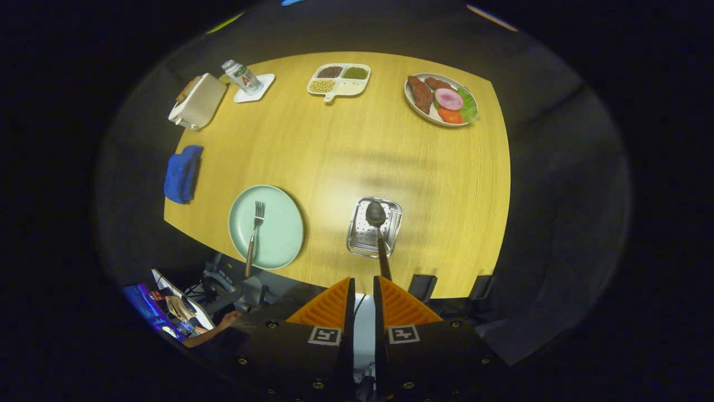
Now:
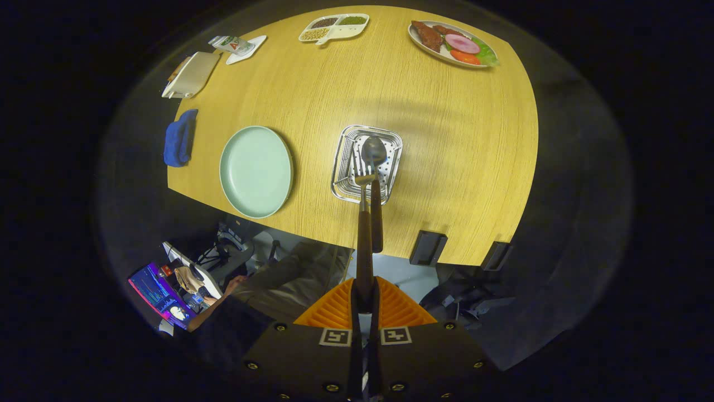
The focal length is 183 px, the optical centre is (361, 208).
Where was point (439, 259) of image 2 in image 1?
[432, 296]
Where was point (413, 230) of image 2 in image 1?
[407, 275]
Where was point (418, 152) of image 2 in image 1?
[410, 210]
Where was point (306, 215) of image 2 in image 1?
[313, 266]
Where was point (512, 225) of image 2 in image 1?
[492, 260]
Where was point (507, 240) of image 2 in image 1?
[489, 273]
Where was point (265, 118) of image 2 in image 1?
[275, 175]
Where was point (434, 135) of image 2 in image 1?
[423, 196]
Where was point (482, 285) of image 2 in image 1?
[473, 315]
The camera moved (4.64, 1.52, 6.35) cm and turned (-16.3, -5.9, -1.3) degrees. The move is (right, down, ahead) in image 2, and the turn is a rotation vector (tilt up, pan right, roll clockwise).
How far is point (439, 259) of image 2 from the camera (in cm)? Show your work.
In image 1: (432, 296)
Lens distortion: too large to triangulate
Depth by eye ≈ 35.0 cm
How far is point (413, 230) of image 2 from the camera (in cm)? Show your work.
In image 1: (407, 275)
Lens distortion: too large to triangulate
Depth by eye ≈ 33.9 cm
